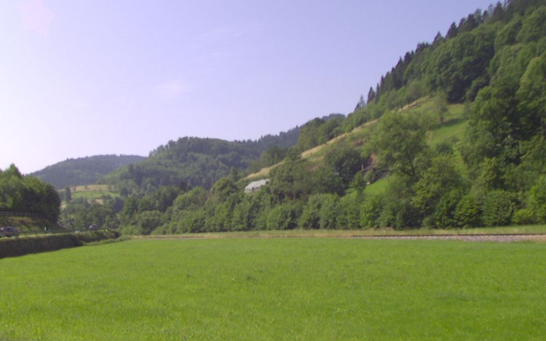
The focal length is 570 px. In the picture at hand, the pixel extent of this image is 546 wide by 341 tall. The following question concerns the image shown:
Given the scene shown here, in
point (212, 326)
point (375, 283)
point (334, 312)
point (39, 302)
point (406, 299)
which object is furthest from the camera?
point (375, 283)

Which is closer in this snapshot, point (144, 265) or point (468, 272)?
point (468, 272)

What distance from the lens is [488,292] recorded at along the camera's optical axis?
2083 centimetres

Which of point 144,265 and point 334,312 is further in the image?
point 144,265

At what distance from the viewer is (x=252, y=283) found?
27564 millimetres

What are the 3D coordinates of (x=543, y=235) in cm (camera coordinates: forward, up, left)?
(5279, -561, -2337)

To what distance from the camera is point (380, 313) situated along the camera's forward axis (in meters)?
18.1

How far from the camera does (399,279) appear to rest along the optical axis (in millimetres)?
26494

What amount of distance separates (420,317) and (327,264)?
19350 millimetres

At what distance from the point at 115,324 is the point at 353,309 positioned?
25.2 feet

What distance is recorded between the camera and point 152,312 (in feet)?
63.6

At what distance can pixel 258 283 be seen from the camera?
2736cm

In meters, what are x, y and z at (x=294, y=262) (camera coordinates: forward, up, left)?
(40.22, -6.23, -1.48)

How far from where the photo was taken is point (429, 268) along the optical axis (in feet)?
101

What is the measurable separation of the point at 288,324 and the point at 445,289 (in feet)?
27.1

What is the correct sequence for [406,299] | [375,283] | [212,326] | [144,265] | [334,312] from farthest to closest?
1. [144,265]
2. [375,283]
3. [406,299]
4. [334,312]
5. [212,326]

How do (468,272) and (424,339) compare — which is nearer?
(424,339)

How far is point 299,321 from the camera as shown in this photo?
17.0 m

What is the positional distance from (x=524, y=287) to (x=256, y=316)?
10.3 meters

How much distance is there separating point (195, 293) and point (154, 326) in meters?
9.76

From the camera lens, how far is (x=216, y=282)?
29.0 m

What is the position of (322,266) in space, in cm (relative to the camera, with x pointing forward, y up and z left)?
(3427, -558, -289)

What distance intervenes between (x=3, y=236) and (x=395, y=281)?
63407 millimetres
